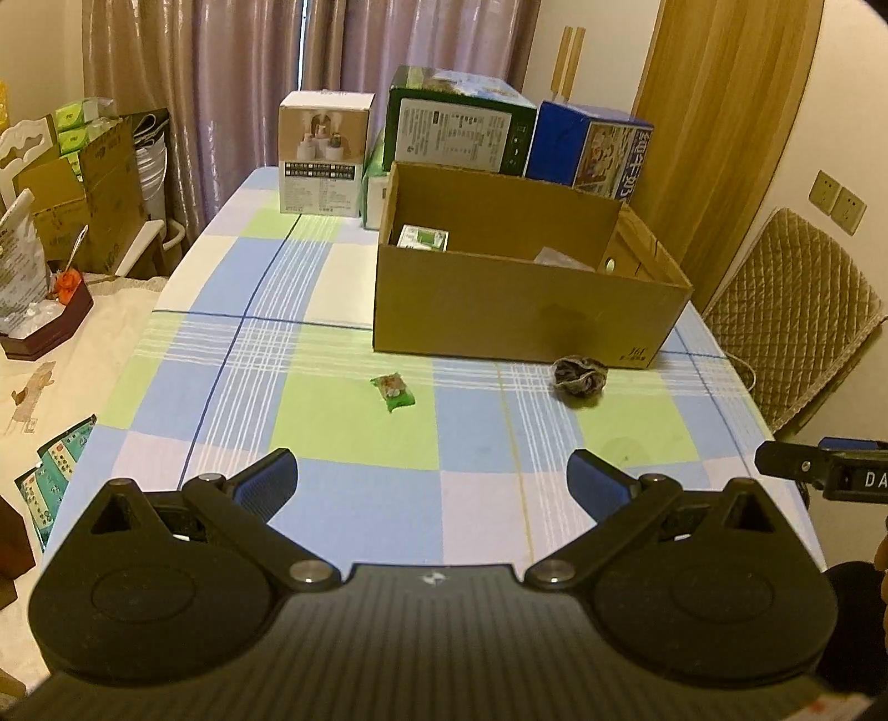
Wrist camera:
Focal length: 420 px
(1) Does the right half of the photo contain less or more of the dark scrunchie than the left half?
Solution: More
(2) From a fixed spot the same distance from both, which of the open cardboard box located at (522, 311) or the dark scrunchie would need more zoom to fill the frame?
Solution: The dark scrunchie
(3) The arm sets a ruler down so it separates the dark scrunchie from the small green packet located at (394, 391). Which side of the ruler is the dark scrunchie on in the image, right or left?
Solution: Right
